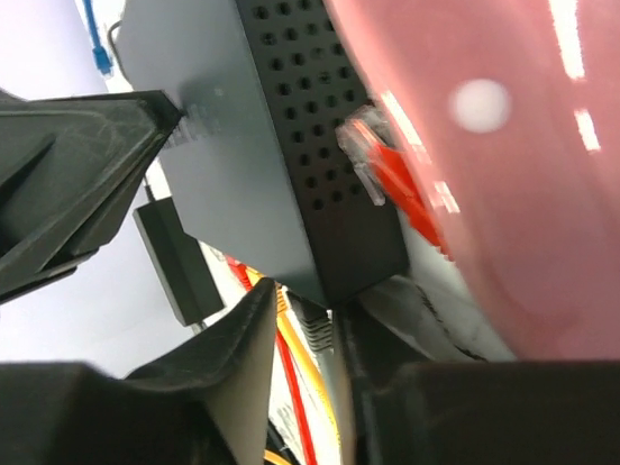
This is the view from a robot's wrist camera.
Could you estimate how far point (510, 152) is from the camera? About 52 mm from the camera.
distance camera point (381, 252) Its depth is about 103 mm.
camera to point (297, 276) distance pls Estimated at 109 mm.
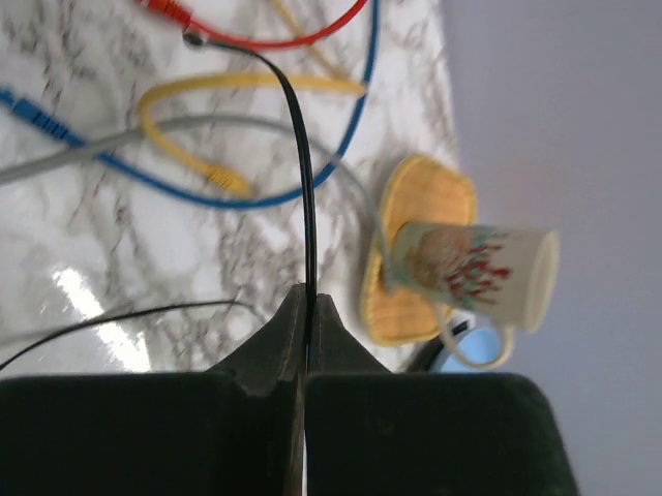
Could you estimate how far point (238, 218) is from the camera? About 285 mm from the camera.
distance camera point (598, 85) Its depth is about 364 mm.
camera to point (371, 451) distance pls Estimated at 30 mm.
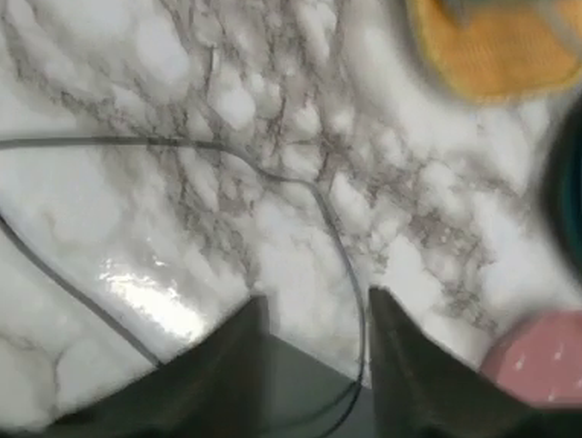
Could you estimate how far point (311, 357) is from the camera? About 307 mm from the camera.
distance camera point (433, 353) Its depth is about 99 mm.
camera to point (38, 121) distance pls Estimated at 261 mm.
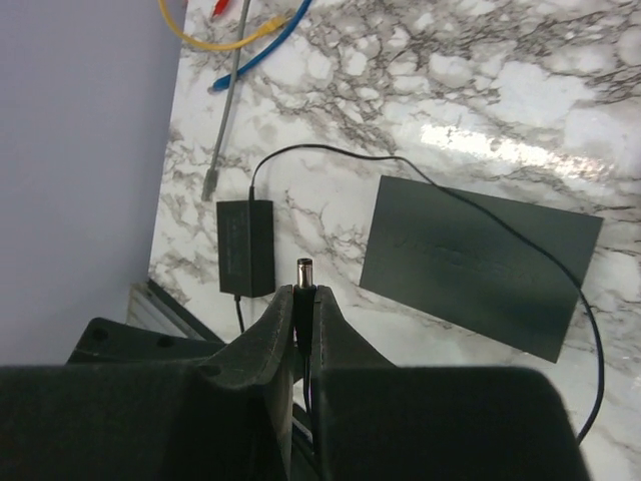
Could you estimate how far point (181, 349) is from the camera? About 197 mm from the camera.
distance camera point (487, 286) Its depth is about 280 mm.
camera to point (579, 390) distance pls Estimated at 271 mm.
